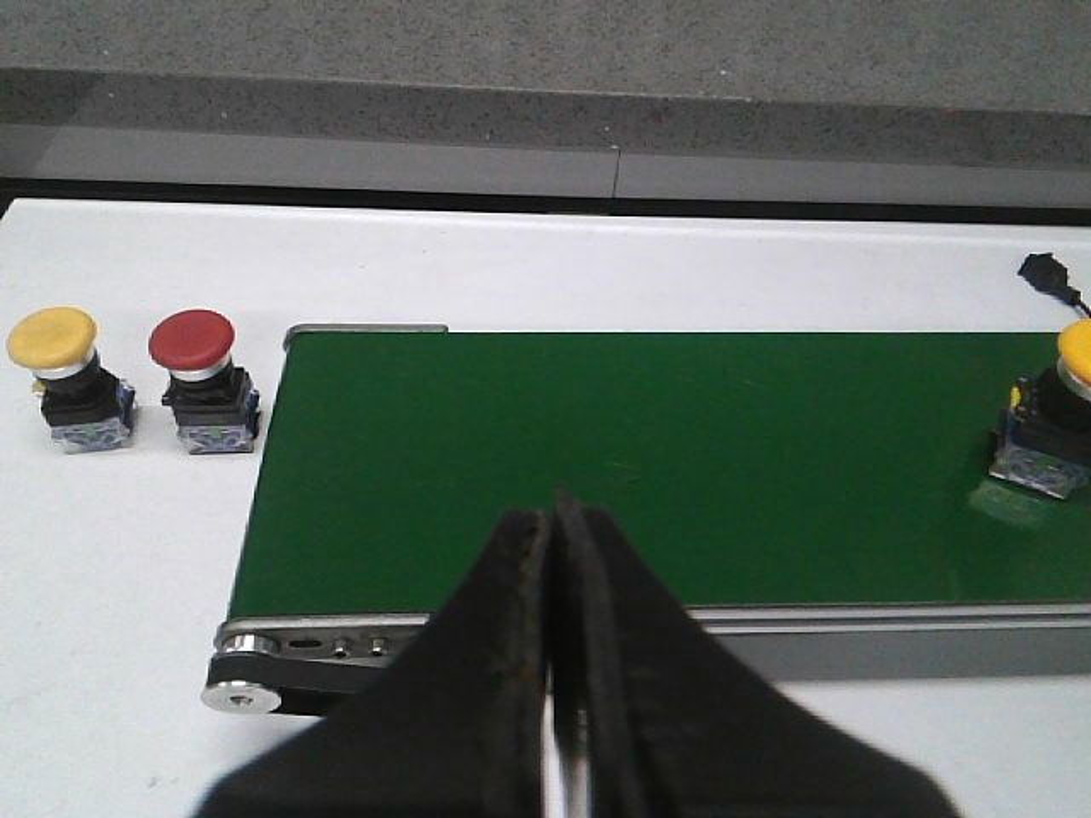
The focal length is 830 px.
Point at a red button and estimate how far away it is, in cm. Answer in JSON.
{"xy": [195, 339], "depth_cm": 39.8}
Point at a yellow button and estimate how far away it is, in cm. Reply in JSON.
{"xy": [51, 339], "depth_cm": 39.1}
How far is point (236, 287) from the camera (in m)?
0.53
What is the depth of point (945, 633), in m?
0.34
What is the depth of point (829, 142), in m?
0.55
